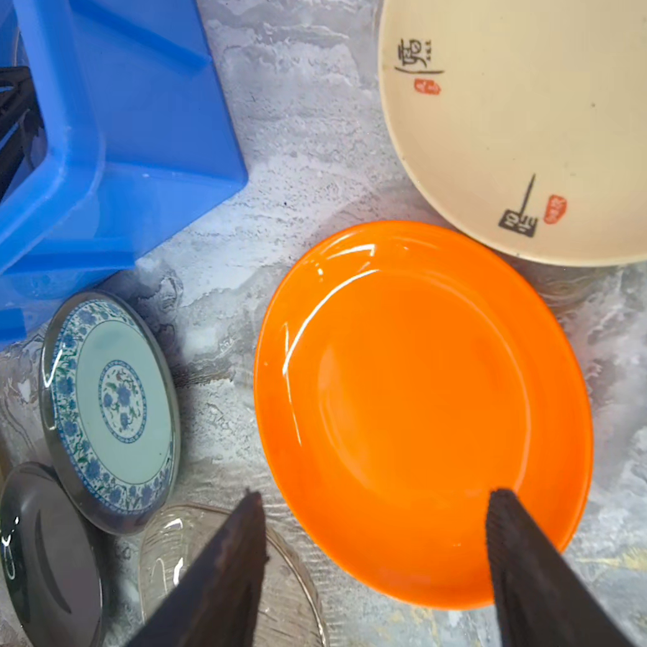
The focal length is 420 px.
Of the two objects the cream plate at pixel (634, 69) and the teal-patterned plate at pixel (107, 398), the closer one to the fingertips is the cream plate.
Direction to move the gripper sideways, away from the orange plate at pixel (422, 403): left.
the depth move for the teal-patterned plate at pixel (107, 398) to reach the orange plate at pixel (422, 403), relative to the camera, is closer
The way the orange plate at pixel (422, 403) must go, vertically in the frame, to land at the cream plate at pixel (634, 69) is up.
